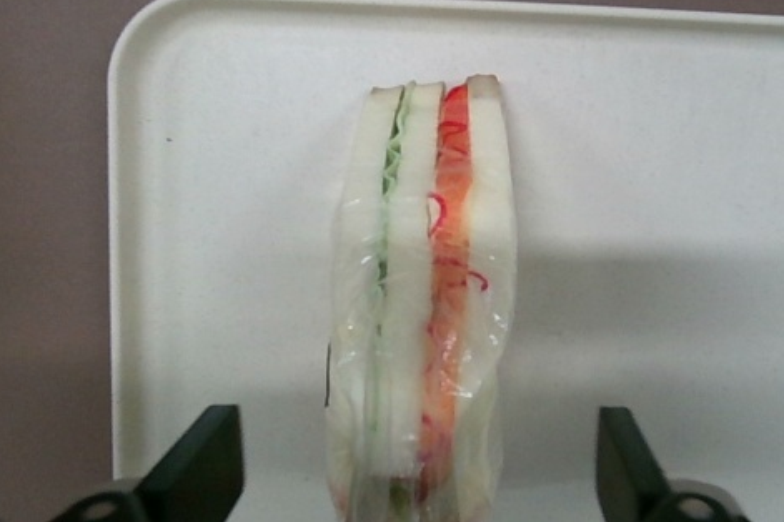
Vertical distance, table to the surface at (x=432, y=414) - 3.9 inches
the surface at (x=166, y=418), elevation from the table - 0.0 inches
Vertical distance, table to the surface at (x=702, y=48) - 0.0 inches
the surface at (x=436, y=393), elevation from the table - 3.8 inches
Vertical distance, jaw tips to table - 3.2 inches
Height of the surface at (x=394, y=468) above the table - 4.1 inches
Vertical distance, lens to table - 9.4 inches
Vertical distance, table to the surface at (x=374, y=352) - 3.4 inches
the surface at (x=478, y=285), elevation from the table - 3.0 inches
